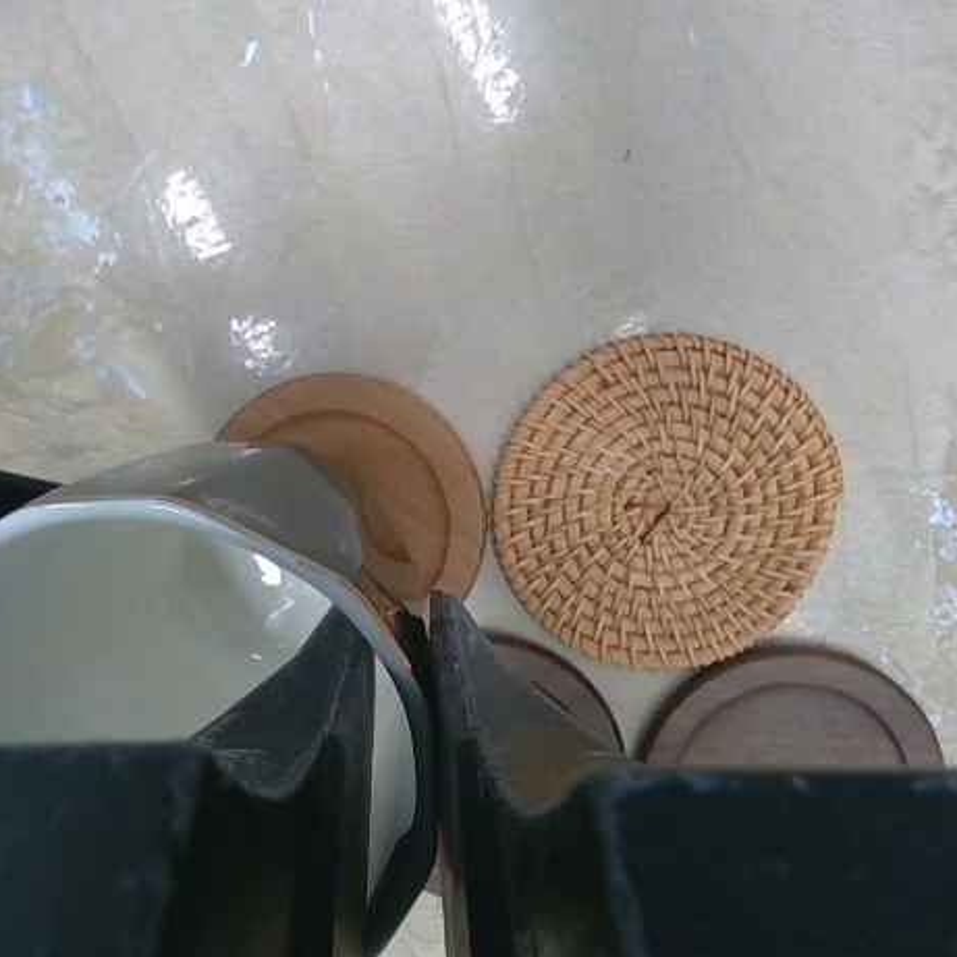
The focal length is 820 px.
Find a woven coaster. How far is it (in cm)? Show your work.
Pixel: (669, 478)
Endpoints: (588, 654), (740, 350)
Size in the image = √((740 − 588)² + (654 − 350)²) = 340 px
Actual size ≈ 9.8 cm
Distance = focal length × actual size ÷ size in the image = 820 × 9.8 ÷ 340 = 23.6 cm
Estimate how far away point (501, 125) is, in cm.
22.9
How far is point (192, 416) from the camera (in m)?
0.253
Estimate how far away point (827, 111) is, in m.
0.219
